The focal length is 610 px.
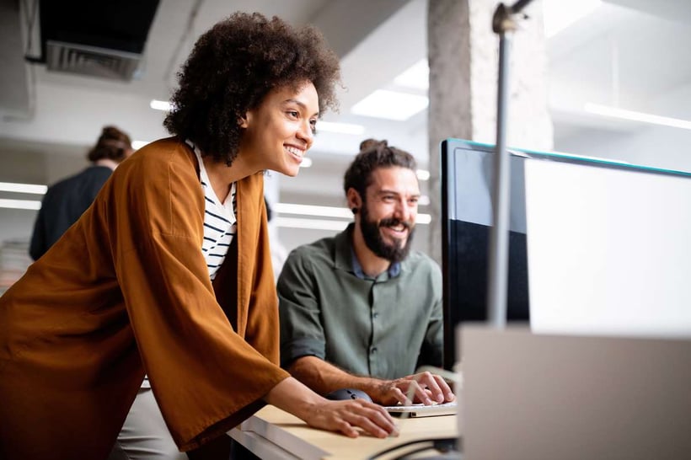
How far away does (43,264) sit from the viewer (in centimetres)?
134

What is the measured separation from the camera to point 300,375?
63.0 inches

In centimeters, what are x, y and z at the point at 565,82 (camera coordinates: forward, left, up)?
(601, -217, 146)

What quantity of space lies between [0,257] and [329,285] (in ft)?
13.3

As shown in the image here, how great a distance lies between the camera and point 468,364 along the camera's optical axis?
0.56m

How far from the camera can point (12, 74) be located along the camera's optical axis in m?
5.58

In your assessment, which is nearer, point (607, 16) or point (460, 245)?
point (460, 245)

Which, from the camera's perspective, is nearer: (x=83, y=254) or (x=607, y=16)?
(x=83, y=254)

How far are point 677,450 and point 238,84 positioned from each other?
1.20 m

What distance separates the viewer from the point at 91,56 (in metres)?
4.06

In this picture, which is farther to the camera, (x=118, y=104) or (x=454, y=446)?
(x=118, y=104)

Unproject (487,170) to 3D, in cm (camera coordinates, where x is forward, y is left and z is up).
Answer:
(94, -22, 9)

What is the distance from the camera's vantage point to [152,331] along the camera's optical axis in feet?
3.65

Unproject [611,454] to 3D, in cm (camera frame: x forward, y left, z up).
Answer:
(60, -26, -22)

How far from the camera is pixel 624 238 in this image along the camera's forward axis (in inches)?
31.7

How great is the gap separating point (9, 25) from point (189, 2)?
135 cm

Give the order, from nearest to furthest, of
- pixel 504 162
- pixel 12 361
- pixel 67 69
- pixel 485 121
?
pixel 504 162
pixel 12 361
pixel 485 121
pixel 67 69

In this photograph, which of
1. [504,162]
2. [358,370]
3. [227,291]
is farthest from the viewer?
[358,370]

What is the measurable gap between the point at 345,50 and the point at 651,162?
13.6 ft

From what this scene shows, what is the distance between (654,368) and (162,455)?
119cm

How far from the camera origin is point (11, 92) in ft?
19.8

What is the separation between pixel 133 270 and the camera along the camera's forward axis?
115cm

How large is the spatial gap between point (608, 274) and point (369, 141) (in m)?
1.45
